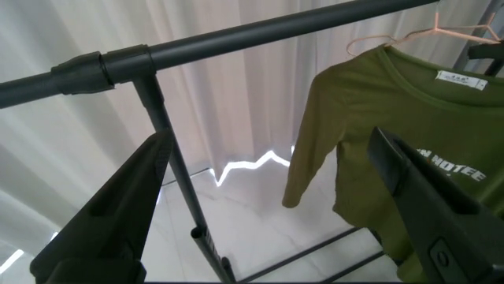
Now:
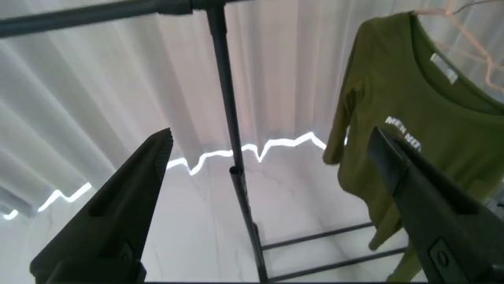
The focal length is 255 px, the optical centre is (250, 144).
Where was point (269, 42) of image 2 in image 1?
[215, 66]
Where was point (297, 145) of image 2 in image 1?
[258, 167]
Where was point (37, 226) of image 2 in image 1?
out of view
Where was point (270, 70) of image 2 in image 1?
[220, 94]
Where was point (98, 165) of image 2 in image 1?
[32, 225]
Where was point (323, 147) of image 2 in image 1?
[286, 164]
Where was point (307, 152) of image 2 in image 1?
[270, 171]
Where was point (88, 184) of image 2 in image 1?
[21, 250]
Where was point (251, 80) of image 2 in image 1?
[201, 108]
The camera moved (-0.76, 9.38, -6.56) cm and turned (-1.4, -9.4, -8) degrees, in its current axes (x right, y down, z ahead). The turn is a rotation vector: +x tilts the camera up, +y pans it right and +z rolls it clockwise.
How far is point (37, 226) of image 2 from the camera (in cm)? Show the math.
Match in image 1: out of view, so can't triangulate
Depth by eye ≈ 132.5 cm
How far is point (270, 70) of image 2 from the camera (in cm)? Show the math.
Match in image 1: (220, 94)
Lens distortion: small
With the camera's turn undone = (220, 94) rotated by (1.4, 9.4, 8) degrees = (269, 87)
Shift in y = 87 - 70 = 17 px
Pixels from centre = 87 - 144 = -57 px
Depth = (focal length · move down - pixels from centre · move ahead) / shift = (255 · 9.38 - (-57) · (-6.56)) / 17 = (2391.9 - 373.92) / 17 = 2017.98 / 17 = 118.7 cm
